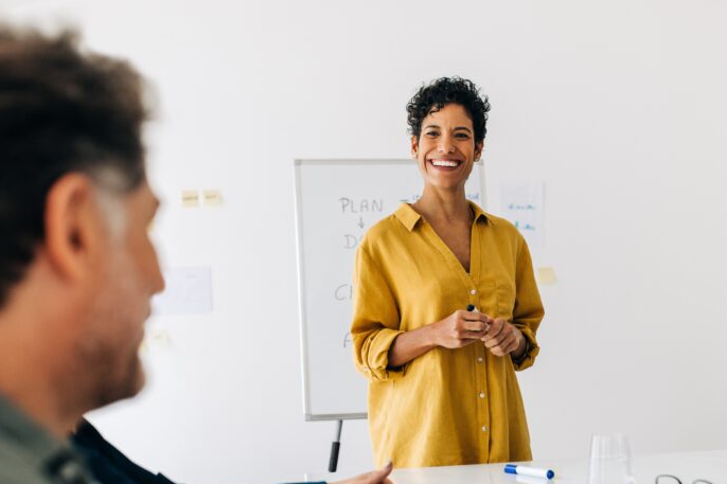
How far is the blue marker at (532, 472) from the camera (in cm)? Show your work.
Opposite edges: (503, 467), (555, 475)
Physical span across the view ≈ 11.2 cm
Span in the image = sqrt((555 - 503)^2 + (475 - 467)^2) = 53 px
Focal length ≈ 750 px
Depth = focal length * physical span / span in the image = 750 * 11.2 / 53 = 158.5 cm
